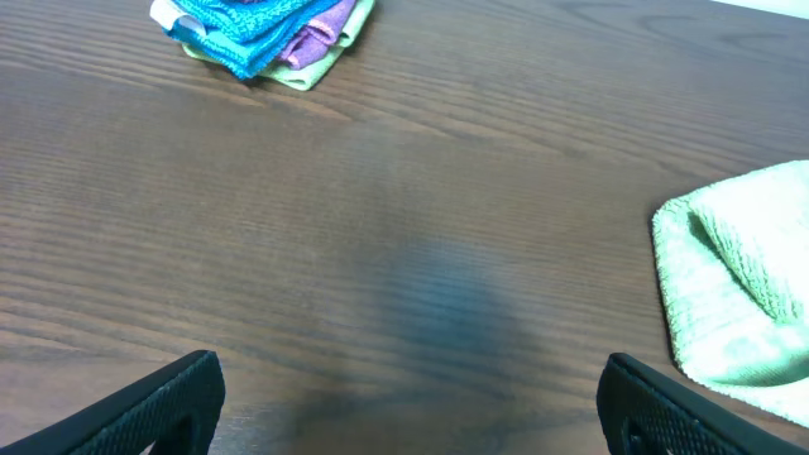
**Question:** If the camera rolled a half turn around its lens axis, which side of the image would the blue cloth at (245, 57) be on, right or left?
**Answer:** right

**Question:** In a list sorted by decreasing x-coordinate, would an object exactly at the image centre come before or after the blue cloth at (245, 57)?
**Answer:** before

